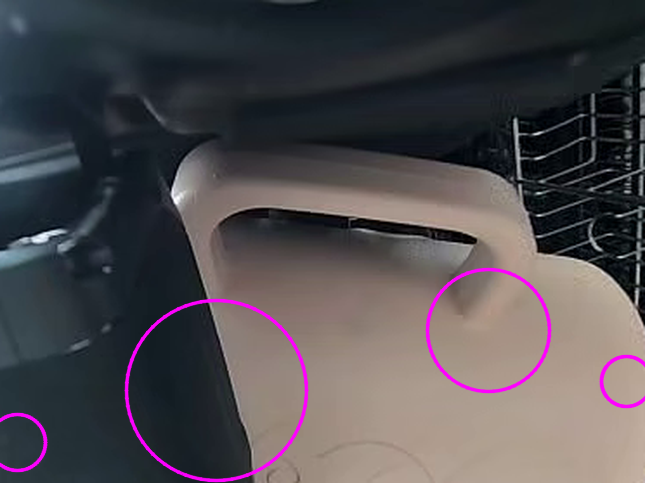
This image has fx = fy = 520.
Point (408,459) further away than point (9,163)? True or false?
true
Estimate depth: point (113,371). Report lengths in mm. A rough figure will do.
49 millimeters
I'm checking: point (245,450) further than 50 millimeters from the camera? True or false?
true
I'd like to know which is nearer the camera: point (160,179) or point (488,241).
point (160,179)
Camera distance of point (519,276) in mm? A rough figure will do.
96 millimeters
